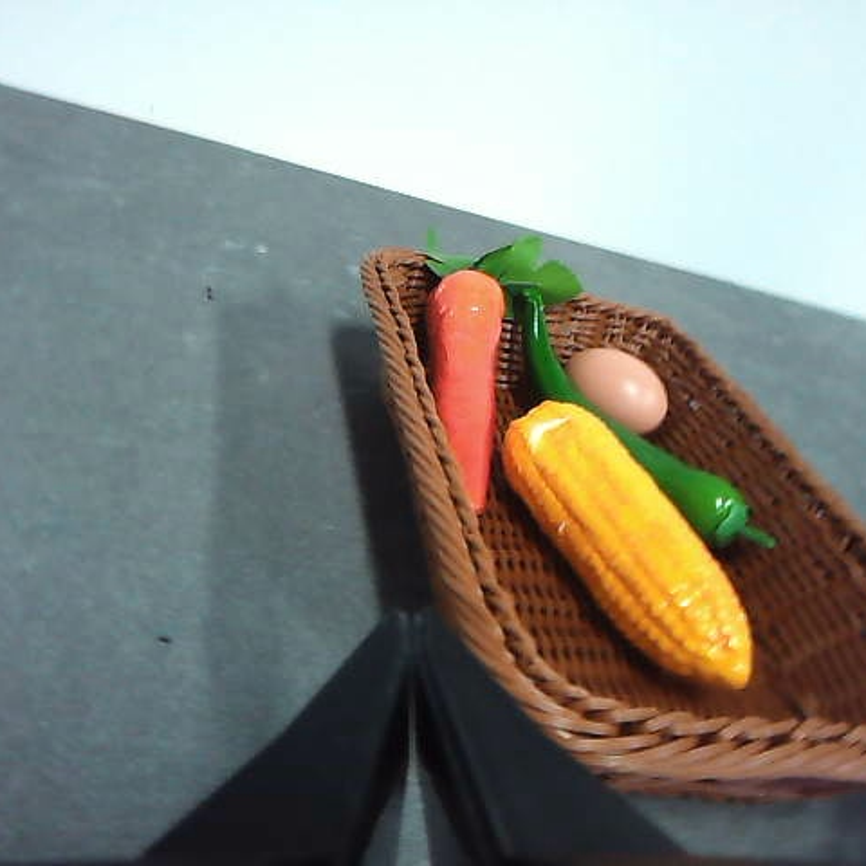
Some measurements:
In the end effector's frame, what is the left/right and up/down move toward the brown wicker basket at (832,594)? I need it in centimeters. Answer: Right by 16.5 centimetres, down by 10.2 centimetres
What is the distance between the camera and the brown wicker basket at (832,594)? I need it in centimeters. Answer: 32.5 centimetres
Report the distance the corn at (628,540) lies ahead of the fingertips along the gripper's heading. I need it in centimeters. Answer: 15.8 centimetres
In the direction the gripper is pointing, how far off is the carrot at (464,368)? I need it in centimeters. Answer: 24.8 centimetres
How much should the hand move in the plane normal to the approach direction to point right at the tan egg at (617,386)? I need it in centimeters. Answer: Right by 10.5 centimetres, down by 5.4 centimetres
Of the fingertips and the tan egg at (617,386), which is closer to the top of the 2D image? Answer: The tan egg at (617,386)
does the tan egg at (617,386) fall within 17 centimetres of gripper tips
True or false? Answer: False
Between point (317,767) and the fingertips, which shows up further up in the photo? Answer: The fingertips
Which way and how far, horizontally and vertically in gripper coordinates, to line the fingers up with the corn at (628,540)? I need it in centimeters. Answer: Right by 7.7 centimetres, down by 6.8 centimetres
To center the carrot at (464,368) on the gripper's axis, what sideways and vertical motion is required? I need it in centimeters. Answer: Right by 2.2 centimetres, down by 3.0 centimetres
